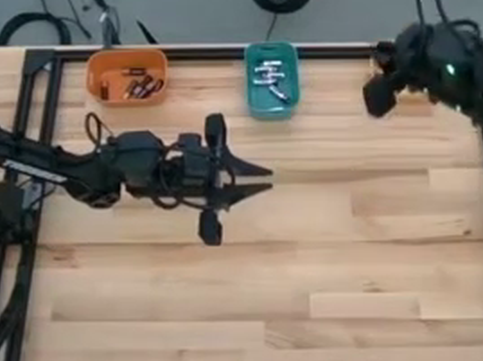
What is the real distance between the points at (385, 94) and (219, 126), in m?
0.248
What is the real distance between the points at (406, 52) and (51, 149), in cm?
50.7
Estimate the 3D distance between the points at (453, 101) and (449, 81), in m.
0.048
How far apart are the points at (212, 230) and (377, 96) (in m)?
0.308
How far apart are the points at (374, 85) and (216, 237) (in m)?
0.319
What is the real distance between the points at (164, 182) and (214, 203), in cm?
7.9
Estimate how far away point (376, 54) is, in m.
0.912
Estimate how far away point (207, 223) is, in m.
0.784
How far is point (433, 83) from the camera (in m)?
0.826
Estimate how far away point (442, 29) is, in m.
0.873
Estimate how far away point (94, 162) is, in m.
0.816
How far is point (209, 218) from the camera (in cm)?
78.7
